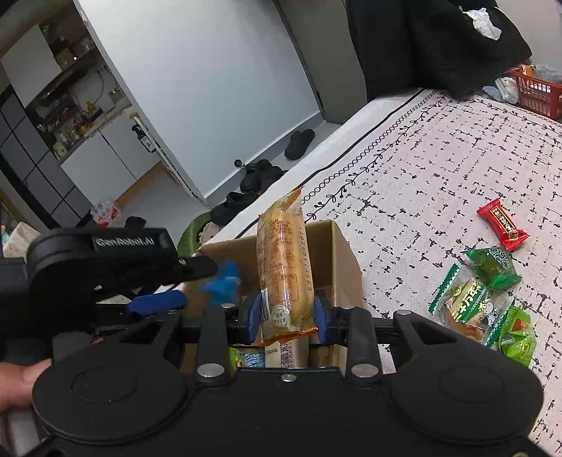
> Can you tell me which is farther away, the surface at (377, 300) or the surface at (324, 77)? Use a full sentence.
In this photo, of the surface at (377, 300) and the surface at (324, 77), the more distant one is the surface at (324, 77).
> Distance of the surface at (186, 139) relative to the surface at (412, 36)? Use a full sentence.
Taking depth into account, the surface at (412, 36) and the surface at (186, 139) are 1.05 meters apart.
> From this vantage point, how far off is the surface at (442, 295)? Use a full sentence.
The image puts the surface at (442, 295) at a depth of 0.20 meters.
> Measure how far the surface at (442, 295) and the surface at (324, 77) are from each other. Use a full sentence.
Between the surface at (442, 295) and the surface at (324, 77), the distance is 1.40 meters.
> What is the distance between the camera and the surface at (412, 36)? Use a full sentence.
The image puts the surface at (412, 36) at a depth of 0.35 meters.
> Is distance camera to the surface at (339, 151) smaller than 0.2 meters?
No.
